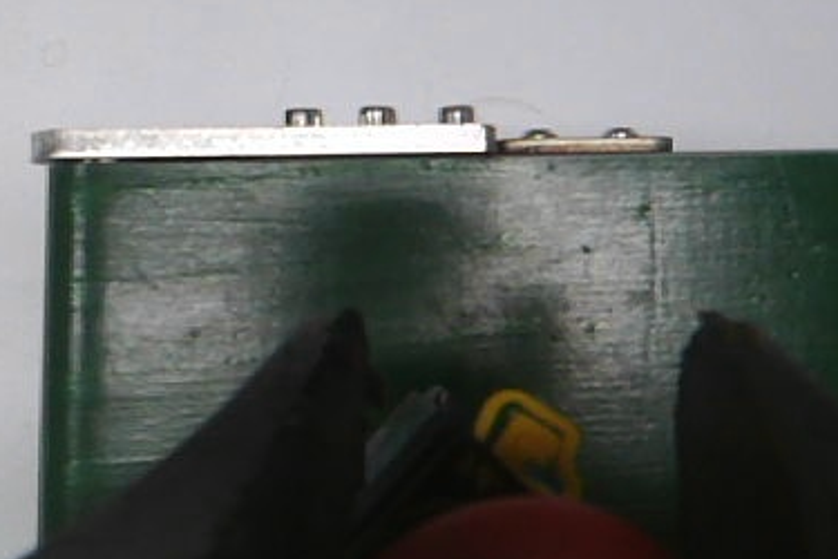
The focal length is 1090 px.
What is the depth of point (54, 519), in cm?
18.3
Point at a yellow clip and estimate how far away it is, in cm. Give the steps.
Pixel: (530, 437)
Edge pixels: (481, 407), (577, 471)
Span in pixels = sqrt((577 - 481)^2 + (471 - 407)^2) = 115 px
Real span: about 2.0 cm
Depth = focal length * real span / span in pixels = 1090 * 2.0 / 115 = 19.0 cm
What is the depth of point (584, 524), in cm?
11.3
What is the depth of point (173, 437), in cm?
18.6
